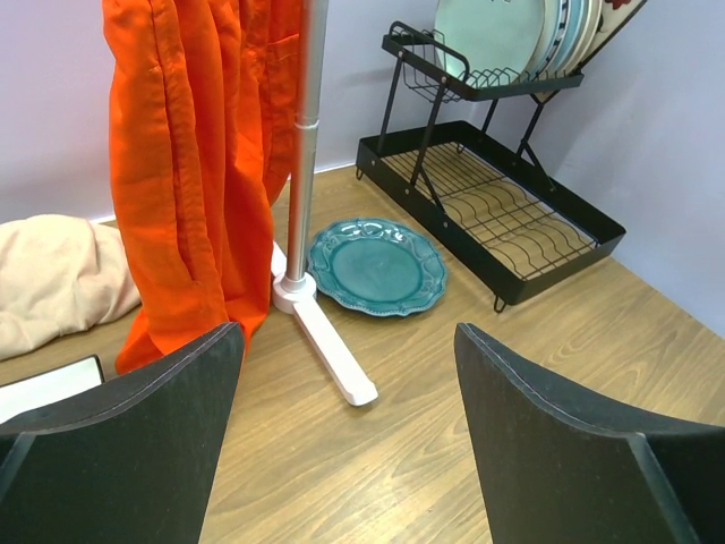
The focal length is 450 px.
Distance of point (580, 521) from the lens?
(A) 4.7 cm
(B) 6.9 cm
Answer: B
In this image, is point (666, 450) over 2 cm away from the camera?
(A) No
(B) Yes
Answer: B
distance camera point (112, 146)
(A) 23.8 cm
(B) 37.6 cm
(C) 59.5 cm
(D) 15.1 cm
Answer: A
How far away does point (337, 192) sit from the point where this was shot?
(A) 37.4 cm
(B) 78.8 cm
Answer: B
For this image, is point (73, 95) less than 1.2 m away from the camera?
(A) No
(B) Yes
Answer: B
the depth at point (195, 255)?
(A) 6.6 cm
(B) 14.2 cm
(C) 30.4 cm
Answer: C
